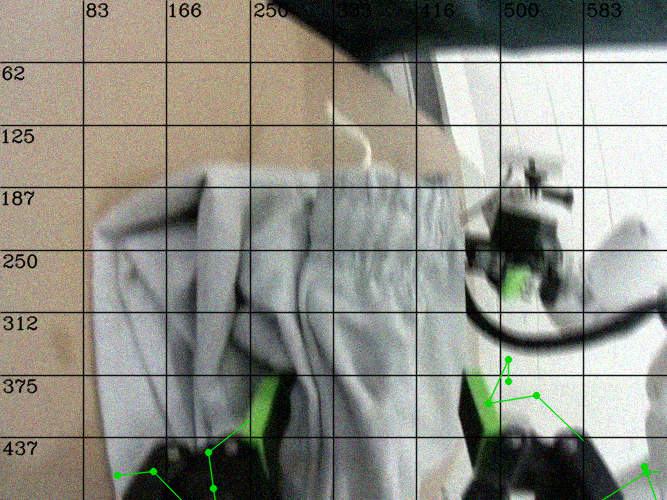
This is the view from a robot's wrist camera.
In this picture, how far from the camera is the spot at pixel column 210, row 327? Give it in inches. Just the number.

4.7

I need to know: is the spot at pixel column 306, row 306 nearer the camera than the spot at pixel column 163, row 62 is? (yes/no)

Yes

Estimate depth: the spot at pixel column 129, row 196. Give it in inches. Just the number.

5.0

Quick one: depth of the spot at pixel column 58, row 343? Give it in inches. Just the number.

3.8

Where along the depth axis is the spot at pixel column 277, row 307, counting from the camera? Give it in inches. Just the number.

4.5

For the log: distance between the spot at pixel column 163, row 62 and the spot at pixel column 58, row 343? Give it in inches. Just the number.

4.7

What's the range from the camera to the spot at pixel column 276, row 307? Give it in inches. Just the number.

4.5

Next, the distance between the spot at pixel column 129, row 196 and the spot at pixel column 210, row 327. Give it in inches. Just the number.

2.2

